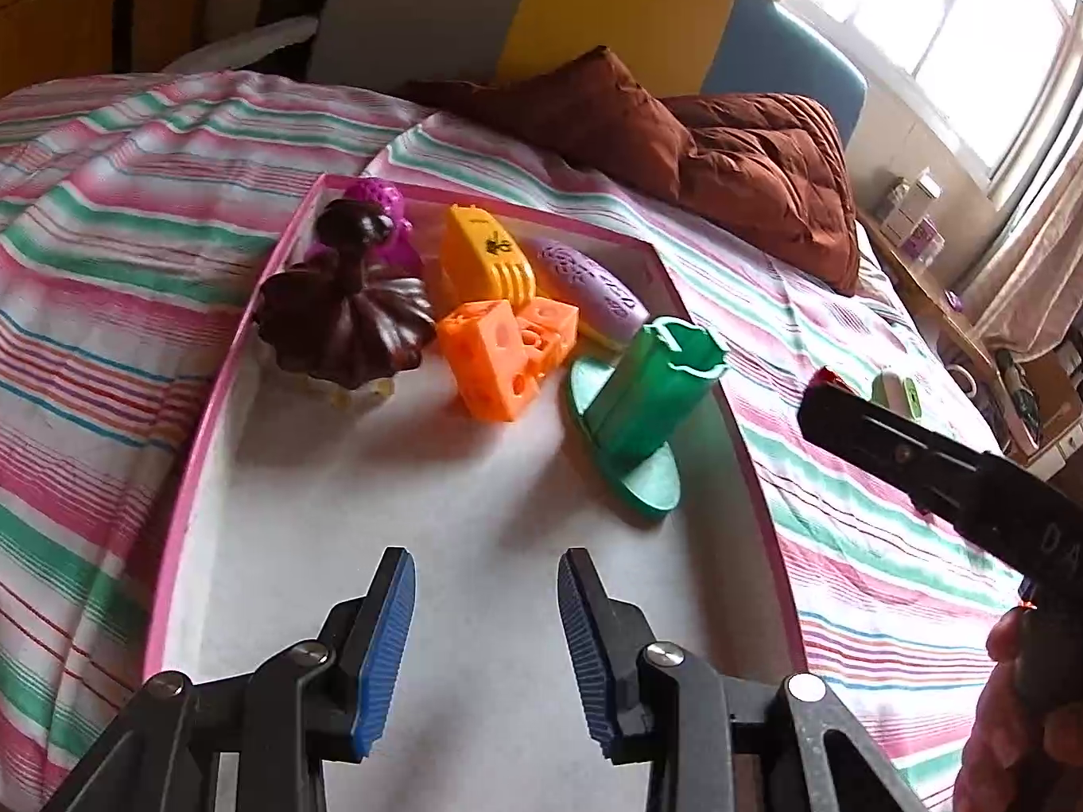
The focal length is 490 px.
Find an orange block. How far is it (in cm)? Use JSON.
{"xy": [480, 339], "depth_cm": 15.6}
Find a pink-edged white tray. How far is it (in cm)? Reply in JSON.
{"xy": [485, 798], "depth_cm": 10.9}
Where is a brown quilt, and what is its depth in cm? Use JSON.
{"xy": [754, 163], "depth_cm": 38.9}
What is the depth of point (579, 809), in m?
0.111
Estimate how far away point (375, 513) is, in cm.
15.2
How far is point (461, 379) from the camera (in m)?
0.171
